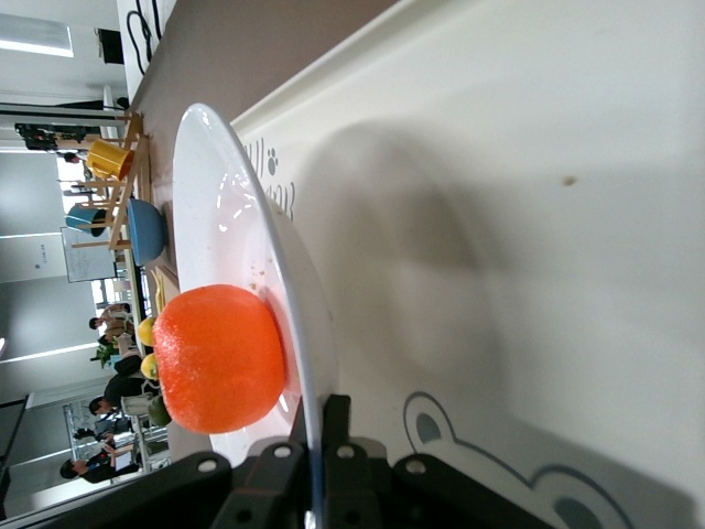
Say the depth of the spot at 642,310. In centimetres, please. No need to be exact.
10
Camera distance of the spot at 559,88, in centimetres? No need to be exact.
11
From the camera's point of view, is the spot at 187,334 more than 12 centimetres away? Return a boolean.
true
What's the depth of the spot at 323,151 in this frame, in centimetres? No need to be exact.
22
